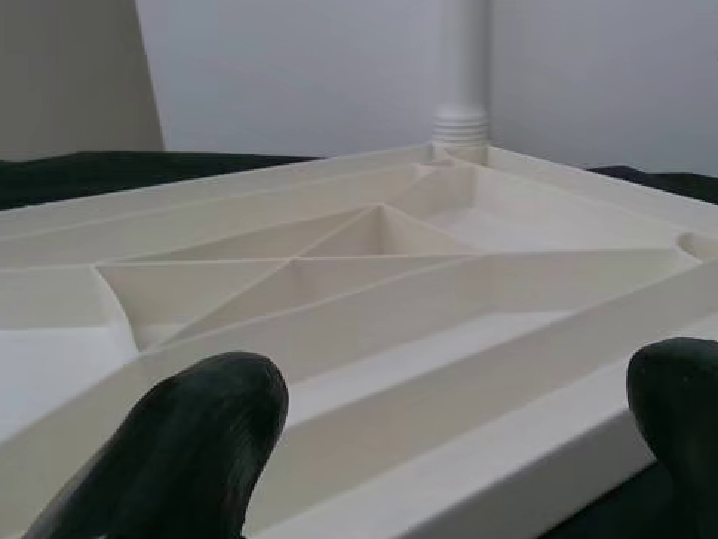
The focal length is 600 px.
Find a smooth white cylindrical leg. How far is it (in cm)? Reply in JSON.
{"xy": [462, 123], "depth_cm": 49.0}
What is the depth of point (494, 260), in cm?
27.5
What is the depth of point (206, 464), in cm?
6.9
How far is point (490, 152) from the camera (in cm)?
49.2
